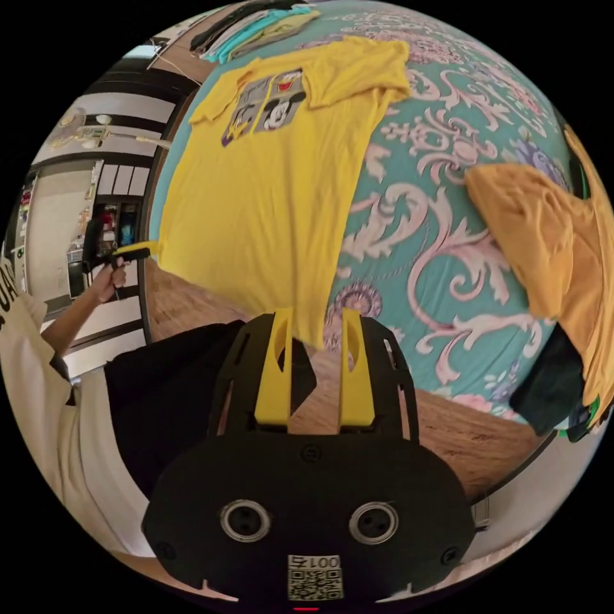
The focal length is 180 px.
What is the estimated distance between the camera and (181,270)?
0.34 metres

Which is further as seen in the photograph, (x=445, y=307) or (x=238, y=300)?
(x=238, y=300)

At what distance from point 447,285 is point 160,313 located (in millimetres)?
2870

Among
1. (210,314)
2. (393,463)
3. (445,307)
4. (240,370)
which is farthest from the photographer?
(210,314)

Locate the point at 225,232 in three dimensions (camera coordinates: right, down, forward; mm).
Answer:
(-138, -137, 268)

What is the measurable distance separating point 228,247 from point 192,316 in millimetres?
1703

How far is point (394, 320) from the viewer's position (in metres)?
0.20

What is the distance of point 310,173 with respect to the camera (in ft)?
0.65

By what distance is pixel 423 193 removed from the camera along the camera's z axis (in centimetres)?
15.7

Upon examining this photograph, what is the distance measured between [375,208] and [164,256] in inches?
19.18

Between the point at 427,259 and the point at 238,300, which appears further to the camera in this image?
the point at 238,300

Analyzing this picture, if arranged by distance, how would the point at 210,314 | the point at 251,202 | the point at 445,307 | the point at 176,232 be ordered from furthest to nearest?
the point at 210,314
the point at 176,232
the point at 251,202
the point at 445,307

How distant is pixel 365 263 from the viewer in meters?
0.20

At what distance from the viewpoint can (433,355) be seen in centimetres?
18.8

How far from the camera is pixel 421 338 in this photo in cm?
19.1

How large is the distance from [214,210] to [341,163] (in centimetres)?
23.2

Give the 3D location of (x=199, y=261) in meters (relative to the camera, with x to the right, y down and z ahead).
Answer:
(-0.209, -0.103, 0.307)

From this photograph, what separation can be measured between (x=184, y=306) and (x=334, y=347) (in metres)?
1.94

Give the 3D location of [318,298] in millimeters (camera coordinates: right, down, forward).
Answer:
(15, -20, 228)

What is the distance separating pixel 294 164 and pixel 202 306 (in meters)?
1.60

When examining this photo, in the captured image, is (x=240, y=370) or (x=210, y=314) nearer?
(x=240, y=370)

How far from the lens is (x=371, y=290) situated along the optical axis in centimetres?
20.5

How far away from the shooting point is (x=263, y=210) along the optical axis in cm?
23.4
